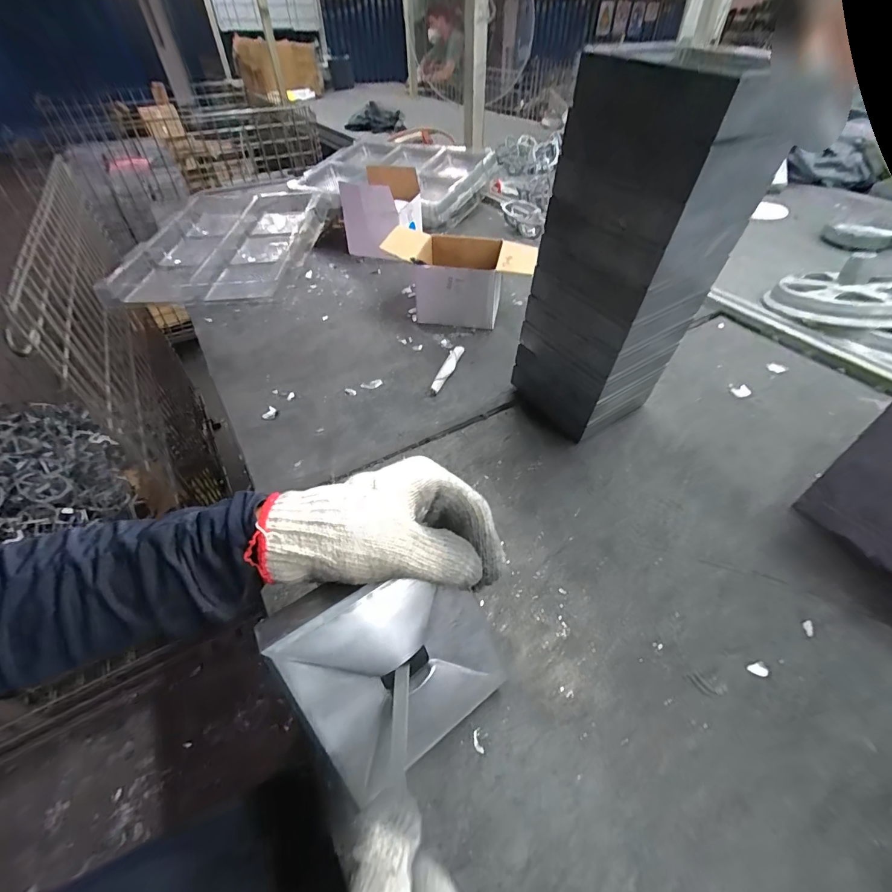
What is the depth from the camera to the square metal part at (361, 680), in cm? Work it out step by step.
Edge pixels: (300, 722), (480, 607)
True size parallel to the image plane ≈ 14.1 cm
Apparent size = √((480 − 300)² + (722 − 607)²) = 214 px
Focal length ≈ 410 px
Depth = focal length × true size ÷ apparent size = 410 × 14.1 ÷ 214 = 27.0 cm
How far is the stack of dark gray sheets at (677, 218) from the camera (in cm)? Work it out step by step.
Edge pixels: (667, 42), (579, 441)
True size parallel to the image plane ≈ 43.2 cm
Apparent size = √((667 − 579)² + (441 − 42)²) = 409 px
Depth = focal length × true size ÷ apparent size = 410 × 43.2 ÷ 409 = 43.3 cm
